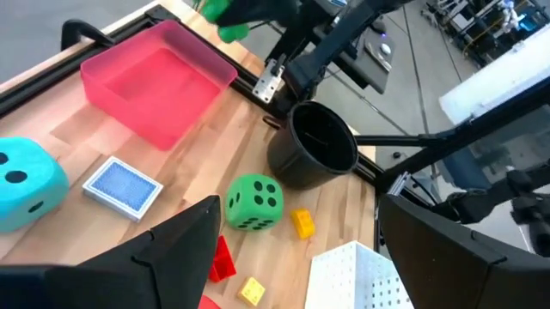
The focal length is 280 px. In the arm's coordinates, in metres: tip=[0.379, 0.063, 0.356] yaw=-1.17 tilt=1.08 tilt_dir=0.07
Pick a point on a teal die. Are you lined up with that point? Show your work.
Teal die: at (27, 185)
Going straight down, the gripper lands: below the image
Gap right in the image ≈ -0.160 m
Gap up in the image ≈ 0.105 m
Image right, in the arm's axes = (cos(yaw), sin(yaw)) = (cos(-1.17), sin(-1.17)) = (0.390, -0.921)
Image up, in the arm's axes = (-sin(yaw), cos(yaw)) = (0.921, 0.390)
Move = gap right × image right + gap up × image up = -0.160 × (0.390, -0.921) + 0.105 × (0.921, 0.390) = (0.034, 0.188) m
Goal = tip + move = (0.379, 0.063) + (0.034, 0.188) = (0.413, 0.251) m
Length of the move = √(0.034² + 0.188²) = 0.191 m
Lined up (within 0.02 m)? 0.191 ≥ 0.02, so no
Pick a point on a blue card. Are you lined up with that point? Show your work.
Blue card: at (123, 186)
Going straight down, the gripper lands: below the image
Gap right in the image ≈ -0.071 m
Gap up in the image ≈ 0.163 m
Image right, in the arm's axes = (cos(yaw), sin(yaw)) = (cos(-1.17), sin(-1.17)) = (0.390, -0.921)
Image up, in the arm's axes = (-sin(yaw), cos(yaw)) = (0.921, 0.390)
Move = gap right × image right + gap up × image up = -0.071 × (0.390, -0.921) + 0.163 × (0.921, 0.390) = (0.122, 0.129) m
Goal = tip + move = (0.379, 0.063) + (0.122, 0.129) = (0.501, 0.192) m
Length of the move = √(0.122² + 0.129²) = 0.178 m
Lined up (within 0.02 m)? 0.178 ≥ 0.02, so no
